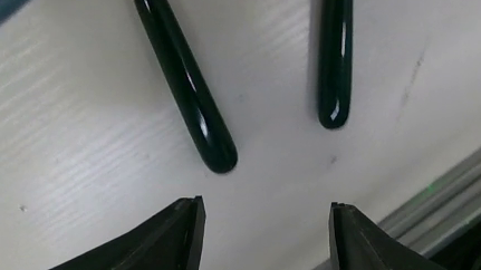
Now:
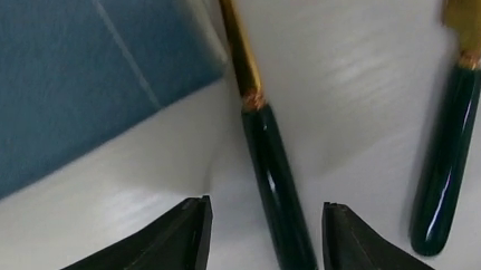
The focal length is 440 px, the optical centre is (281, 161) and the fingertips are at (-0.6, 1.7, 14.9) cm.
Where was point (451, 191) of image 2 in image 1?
[346, 67]
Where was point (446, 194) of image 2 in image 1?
[343, 72]
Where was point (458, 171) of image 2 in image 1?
[348, 46]
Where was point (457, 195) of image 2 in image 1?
[350, 69]
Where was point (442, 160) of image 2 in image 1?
[335, 42]
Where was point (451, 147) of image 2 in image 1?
[340, 25]
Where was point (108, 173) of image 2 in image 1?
[13, 59]
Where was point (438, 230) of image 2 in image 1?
[341, 108]
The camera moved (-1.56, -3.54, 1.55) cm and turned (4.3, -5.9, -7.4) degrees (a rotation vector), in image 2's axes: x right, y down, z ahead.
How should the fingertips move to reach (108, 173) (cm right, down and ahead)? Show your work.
Same point in image 1: (13, 59)
Lens distortion: small
Corrected for the turn = (13, 59) rotated by (-4.3, 5.9, 7.4) degrees = (87, 69)
Disparity in y = 69 − 173 = -104 px
Pixels from centre = 69 − 161 = -92 px
Depth = (focal length × move down − pixels from centre × move ahead) ÷ disparity = (440 × (-3.54) − (-92) × 1.55) ÷ (-104) = (-1557.6 − (-142.6)) ÷ (-104) = -1415 ÷ (-104) = 13.6 cm
Right of the camera = (x − centre x) × depth ÷ focal length = (108 − 281) × 13.6 ÷ 440 = -5.3 cm
Down from the camera = (y − centre y) × depth ÷ focal length = (173 − 161) × 13.6 ÷ 440 = 0.4 cm
Offset = (right, down, depth) − fingertips = (-5.3, 0.4, 13.6) − (-0.6, 1.7, 14.9) = (-4.7, -1.3, -1.3) cm
Would closing now pinch that exact spot? maybe
